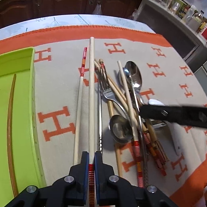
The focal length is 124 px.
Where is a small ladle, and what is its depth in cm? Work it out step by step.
Pixel: (120, 127)
Edge pixels: (115, 114), (125, 143)
Span in pixels = √((125 − 115)² + (143 − 114)²) = 31 px
Actual span ≈ 4.2 cm
Distance from the camera = focal length × actual span / span in pixels = 124 × 4.2 / 31 = 16.8 cm
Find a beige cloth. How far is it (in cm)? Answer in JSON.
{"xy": [59, 91], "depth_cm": 19.1}
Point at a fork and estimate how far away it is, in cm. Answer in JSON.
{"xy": [105, 87], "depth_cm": 20.4}
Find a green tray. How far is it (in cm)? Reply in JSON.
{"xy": [5, 57], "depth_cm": 15.1}
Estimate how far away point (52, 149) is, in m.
0.159
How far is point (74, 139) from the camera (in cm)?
16.9
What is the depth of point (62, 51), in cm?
22.5
